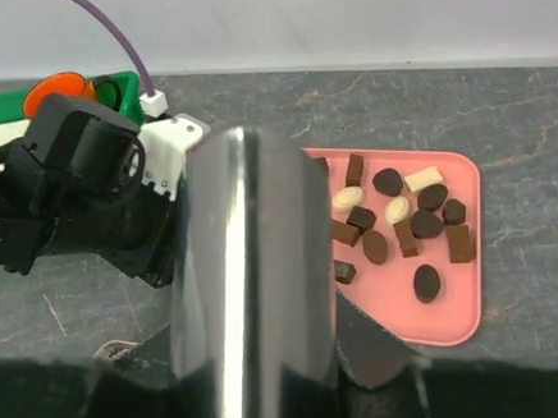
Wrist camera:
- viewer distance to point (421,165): 22.3in
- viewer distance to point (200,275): 3.0in
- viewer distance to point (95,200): 15.4in
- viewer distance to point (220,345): 2.8in
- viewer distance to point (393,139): 23.5in
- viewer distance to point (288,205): 3.1in
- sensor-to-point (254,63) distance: 28.8in
